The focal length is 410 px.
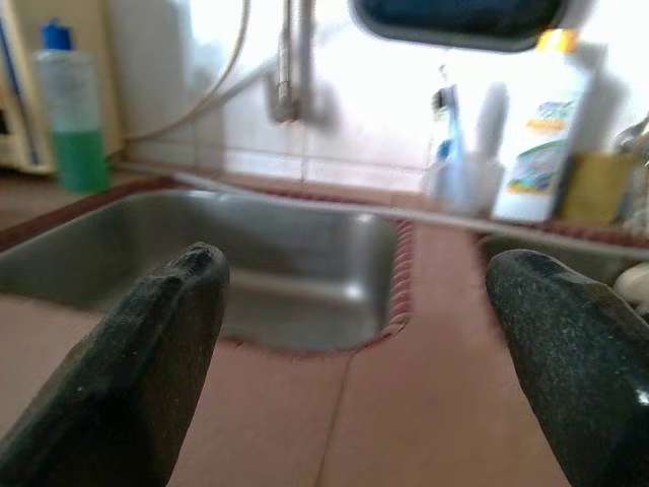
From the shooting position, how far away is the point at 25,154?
0.531 m

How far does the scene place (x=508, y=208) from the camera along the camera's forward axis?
518mm

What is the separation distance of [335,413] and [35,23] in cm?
55.9

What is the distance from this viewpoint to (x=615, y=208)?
53.7 cm

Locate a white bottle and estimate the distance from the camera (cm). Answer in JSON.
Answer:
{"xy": [542, 132], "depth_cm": 47.6}

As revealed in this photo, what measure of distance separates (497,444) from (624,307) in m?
0.177

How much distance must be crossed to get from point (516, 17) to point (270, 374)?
478 millimetres

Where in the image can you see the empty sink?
(233, 264)

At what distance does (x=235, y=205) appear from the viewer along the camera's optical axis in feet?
1.938

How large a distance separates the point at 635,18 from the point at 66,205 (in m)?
0.712

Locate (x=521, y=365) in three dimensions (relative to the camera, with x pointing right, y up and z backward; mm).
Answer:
(42, -27, -86)

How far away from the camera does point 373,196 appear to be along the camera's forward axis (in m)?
0.594

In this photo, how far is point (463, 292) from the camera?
0.357m

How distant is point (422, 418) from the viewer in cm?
22.5

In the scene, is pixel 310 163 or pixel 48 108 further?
pixel 310 163

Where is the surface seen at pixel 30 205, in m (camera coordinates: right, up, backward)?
(-0.348, 0.040, -0.484)

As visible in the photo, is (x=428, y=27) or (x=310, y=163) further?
(x=310, y=163)

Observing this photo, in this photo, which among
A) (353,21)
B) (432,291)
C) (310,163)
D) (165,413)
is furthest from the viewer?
(310,163)

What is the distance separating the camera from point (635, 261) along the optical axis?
49.6cm
